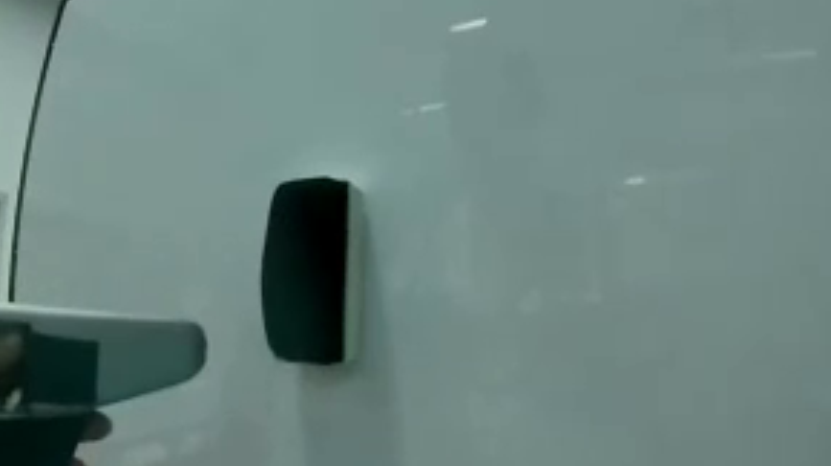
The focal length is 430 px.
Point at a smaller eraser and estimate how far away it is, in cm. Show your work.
Pixel: (306, 274)
Edge pixels: (301, 364), (308, 180)
Span in pixels = √((308 − 301)² + (364 − 180)²) = 184 px
Real span ≈ 10.8 cm
Distance = focal length × real span ÷ span in pixels = 430 × 10.8 ÷ 184 = 25.2 cm
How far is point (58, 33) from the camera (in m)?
0.57
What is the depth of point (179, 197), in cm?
35.6
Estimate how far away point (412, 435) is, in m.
0.24
